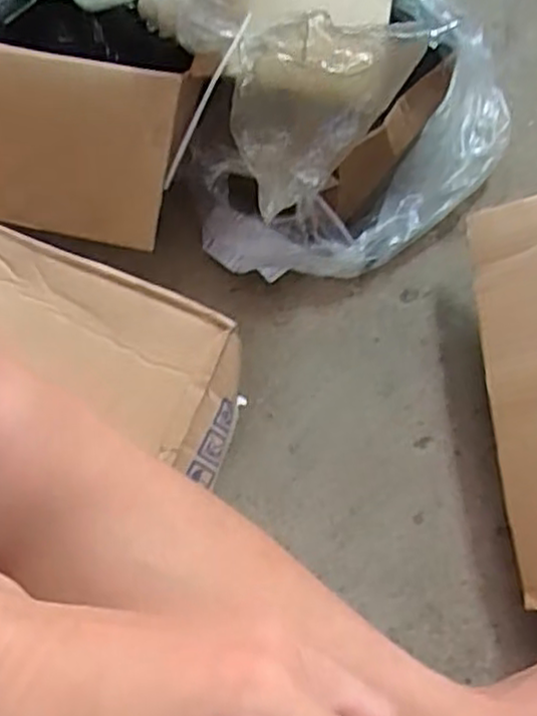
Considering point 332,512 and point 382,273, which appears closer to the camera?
point 332,512

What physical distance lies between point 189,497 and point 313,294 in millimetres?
277

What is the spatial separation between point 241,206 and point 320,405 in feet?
0.57

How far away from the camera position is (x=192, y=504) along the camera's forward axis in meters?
0.39

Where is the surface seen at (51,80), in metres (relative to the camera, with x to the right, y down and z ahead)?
(-0.163, -0.207, 0.530)

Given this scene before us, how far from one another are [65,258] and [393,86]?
0.800ft

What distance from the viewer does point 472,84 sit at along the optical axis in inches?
25.12

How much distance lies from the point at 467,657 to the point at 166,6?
20.13 inches

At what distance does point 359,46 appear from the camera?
46.0cm

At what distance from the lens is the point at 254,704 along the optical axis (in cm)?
17.2

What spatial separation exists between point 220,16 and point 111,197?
0.494 feet

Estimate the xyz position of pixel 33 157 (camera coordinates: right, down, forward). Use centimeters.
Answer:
(-17.9, -15.3, 53.8)

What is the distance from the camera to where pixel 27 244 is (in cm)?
49.1

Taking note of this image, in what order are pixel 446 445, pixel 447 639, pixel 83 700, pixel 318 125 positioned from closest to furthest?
pixel 83 700
pixel 318 125
pixel 447 639
pixel 446 445

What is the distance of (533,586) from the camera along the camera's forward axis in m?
0.52

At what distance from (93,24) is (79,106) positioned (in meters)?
0.09

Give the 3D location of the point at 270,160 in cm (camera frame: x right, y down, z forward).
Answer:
(-0.1, -13.9, 51.9)

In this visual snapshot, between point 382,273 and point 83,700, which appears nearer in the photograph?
point 83,700

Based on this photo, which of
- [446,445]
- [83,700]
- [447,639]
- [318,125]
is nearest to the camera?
[83,700]

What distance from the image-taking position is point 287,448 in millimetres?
580

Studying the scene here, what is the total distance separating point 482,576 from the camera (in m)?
0.56

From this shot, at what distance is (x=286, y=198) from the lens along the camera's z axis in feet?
1.72

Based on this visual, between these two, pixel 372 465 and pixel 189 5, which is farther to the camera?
pixel 372 465
